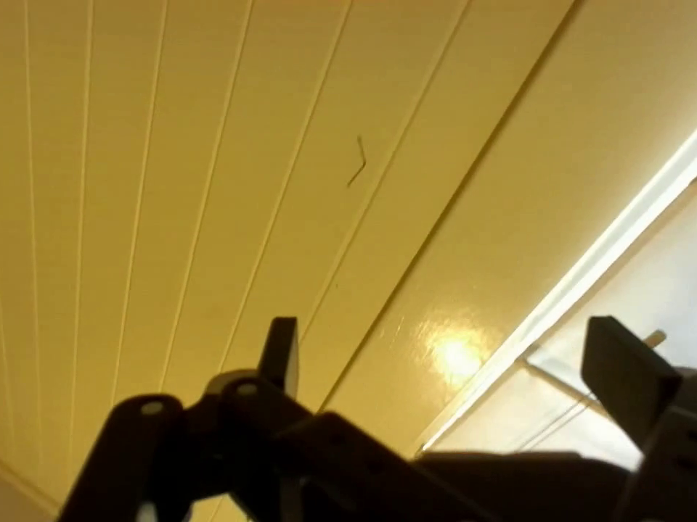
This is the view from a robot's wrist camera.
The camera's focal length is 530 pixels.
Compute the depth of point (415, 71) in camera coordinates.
Around 42 cm

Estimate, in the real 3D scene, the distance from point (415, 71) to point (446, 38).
Around 3 cm

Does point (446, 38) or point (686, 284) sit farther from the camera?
Point (686, 284)

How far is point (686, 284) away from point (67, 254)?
Around 77 cm

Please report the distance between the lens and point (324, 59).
Around 44 cm

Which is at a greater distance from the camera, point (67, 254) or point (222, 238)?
Point (67, 254)

